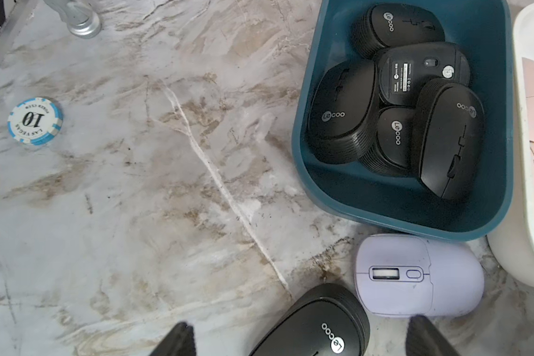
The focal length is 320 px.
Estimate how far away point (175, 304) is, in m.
0.24
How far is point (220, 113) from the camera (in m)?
0.30
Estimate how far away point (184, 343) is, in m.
0.09
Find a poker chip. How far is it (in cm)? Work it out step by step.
Position in the image: (36, 117)
Endpoints: (35, 97), (35, 145)
Apparent span = 145 - 97 = 48 px
Physical span ~ 4.1 cm
Distance from the camera = focal length * physical span / apparent span = 320 * 4.1 / 48 = 27.3 cm
